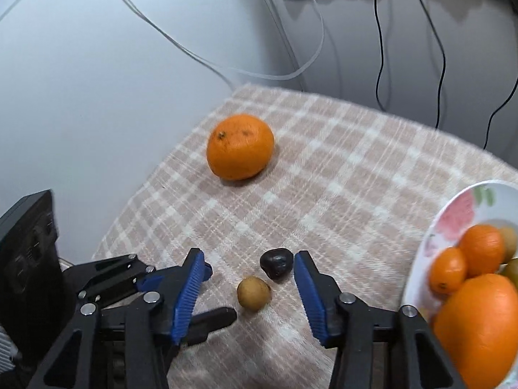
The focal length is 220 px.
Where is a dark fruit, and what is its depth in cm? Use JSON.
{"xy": [276, 263], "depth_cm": 15.5}
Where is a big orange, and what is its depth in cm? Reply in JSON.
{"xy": [240, 144], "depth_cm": 20.2}
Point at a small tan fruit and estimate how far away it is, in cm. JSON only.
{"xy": [254, 294], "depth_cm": 14.8}
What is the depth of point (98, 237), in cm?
31.0
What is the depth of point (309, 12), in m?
0.295
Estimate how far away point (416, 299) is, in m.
0.090
